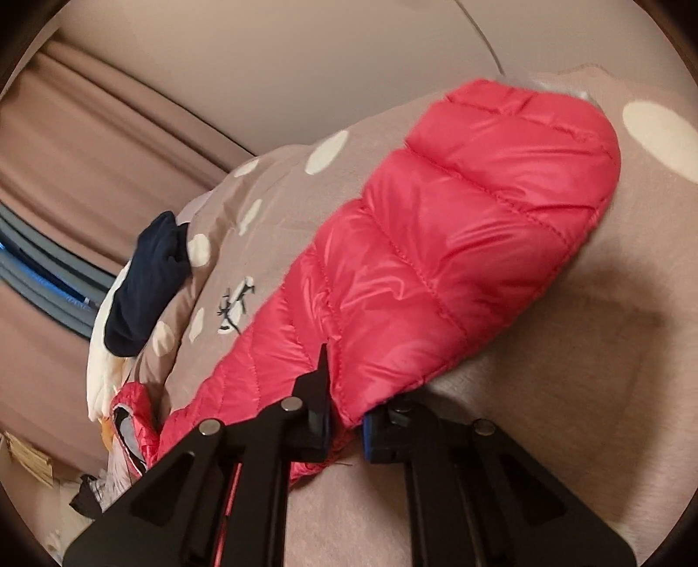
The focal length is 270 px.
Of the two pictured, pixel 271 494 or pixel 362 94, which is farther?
pixel 362 94

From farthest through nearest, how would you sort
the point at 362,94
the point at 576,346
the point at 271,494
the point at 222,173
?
the point at 222,173 → the point at 362,94 → the point at 576,346 → the point at 271,494

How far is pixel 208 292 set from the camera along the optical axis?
403 mm

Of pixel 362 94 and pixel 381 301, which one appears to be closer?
pixel 381 301

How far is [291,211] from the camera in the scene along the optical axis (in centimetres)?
28.1

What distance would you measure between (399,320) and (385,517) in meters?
0.095

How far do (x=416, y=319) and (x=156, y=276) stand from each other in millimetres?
495

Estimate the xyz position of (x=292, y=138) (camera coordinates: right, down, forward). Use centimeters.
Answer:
(-22.9, -59.7, 93.4)

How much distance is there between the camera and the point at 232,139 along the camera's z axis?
1072mm

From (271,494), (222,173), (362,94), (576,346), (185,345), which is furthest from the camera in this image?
(222,173)

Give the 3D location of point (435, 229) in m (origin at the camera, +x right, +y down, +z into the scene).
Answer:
(0.029, -0.020, 0.086)

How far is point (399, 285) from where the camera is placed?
9.1cm

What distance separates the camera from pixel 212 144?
1.033m

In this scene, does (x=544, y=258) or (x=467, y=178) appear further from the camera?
(x=467, y=178)

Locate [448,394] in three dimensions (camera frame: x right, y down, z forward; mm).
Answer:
(40, 43, 98)

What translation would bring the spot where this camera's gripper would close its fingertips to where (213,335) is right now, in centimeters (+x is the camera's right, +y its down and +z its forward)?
(-17.1, 2.3, 17.5)

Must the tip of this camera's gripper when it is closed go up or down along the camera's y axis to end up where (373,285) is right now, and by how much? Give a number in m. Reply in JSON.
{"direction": "up", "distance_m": 0.037}

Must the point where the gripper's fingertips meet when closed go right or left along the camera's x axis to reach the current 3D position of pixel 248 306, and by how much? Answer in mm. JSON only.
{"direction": "left", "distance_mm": 102}

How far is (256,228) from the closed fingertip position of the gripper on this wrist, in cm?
27.8

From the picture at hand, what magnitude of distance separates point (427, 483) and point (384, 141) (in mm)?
247

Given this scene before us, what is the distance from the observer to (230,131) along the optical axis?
3.313 ft

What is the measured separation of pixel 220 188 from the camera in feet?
1.689

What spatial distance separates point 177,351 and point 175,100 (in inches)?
47.03

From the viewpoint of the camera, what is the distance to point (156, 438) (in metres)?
0.267

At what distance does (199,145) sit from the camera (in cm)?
99.2

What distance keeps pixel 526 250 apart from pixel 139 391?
51.6cm

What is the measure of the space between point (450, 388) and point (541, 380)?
0.038 meters
